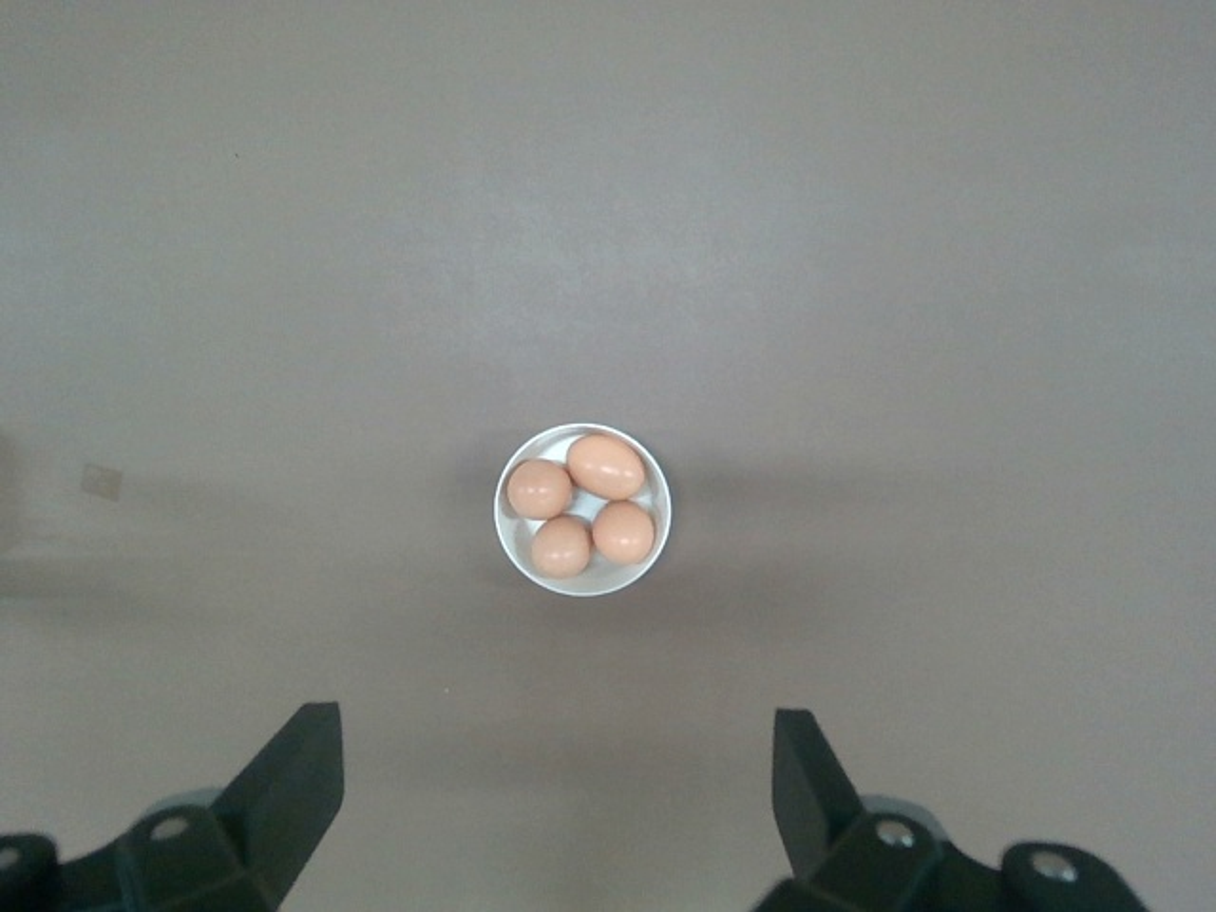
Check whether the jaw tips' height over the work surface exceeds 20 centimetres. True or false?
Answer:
true
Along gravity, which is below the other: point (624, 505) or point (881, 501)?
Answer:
point (881, 501)
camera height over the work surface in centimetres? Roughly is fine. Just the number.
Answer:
53
